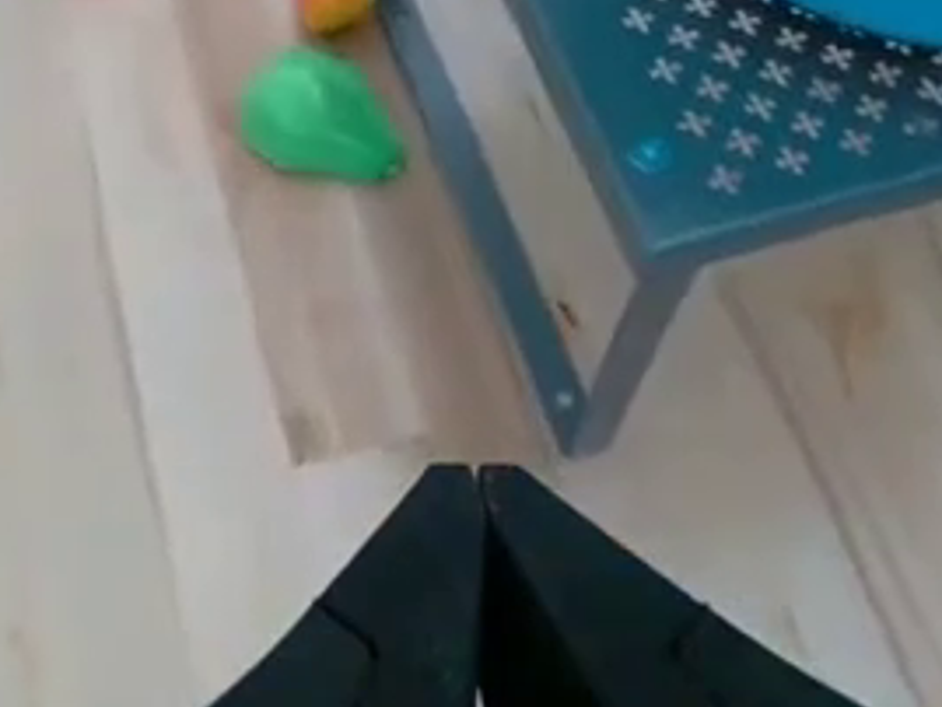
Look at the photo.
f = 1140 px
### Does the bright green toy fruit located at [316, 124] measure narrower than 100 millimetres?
yes

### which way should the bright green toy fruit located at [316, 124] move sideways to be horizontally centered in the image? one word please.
right

